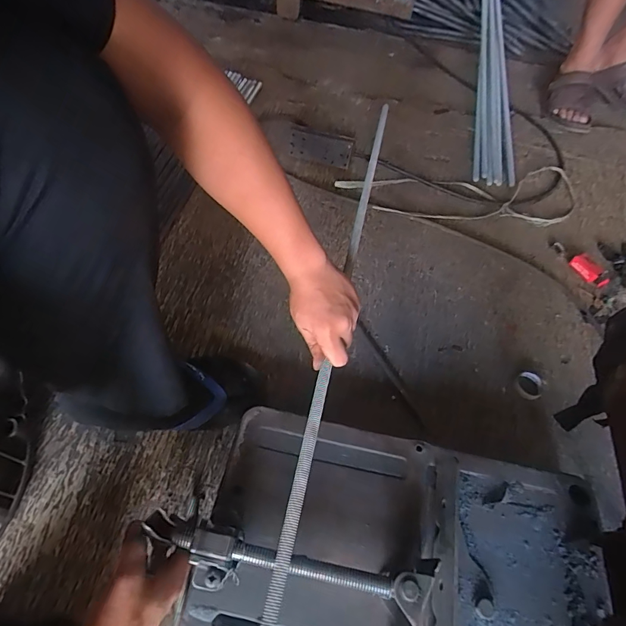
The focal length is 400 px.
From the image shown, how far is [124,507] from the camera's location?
49.3 centimetres

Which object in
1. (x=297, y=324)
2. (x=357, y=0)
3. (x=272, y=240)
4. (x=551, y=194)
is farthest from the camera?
(x=357, y=0)

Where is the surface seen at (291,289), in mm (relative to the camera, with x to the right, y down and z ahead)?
(-24, -26, 448)

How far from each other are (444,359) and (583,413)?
327 mm

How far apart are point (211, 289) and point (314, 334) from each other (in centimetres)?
30.9

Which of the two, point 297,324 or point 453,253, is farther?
point 453,253

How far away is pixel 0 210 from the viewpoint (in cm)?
19.1

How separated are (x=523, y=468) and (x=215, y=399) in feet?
1.304

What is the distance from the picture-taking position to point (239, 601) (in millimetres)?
396

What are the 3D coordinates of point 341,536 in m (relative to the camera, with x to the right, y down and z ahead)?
(0.031, 0.241, 0.433)

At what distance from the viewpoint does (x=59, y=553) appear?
465 millimetres

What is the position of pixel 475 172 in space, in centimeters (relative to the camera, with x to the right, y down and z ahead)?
(34.9, -30.1, 86.0)

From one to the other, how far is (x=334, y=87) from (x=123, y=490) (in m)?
1.001

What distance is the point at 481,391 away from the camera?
62.3 cm

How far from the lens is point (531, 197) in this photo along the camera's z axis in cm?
84.0

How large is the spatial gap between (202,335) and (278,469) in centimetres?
25.8

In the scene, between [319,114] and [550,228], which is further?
[319,114]

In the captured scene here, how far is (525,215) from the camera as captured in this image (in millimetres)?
811

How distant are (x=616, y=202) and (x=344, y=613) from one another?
3.058 ft

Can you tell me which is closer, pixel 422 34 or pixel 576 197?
pixel 576 197

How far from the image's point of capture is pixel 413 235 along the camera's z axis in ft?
2.531

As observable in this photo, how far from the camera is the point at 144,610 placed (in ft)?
1.089

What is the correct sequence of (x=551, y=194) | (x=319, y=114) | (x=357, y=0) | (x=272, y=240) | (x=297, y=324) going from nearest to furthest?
(x=272, y=240) → (x=297, y=324) → (x=551, y=194) → (x=319, y=114) → (x=357, y=0)
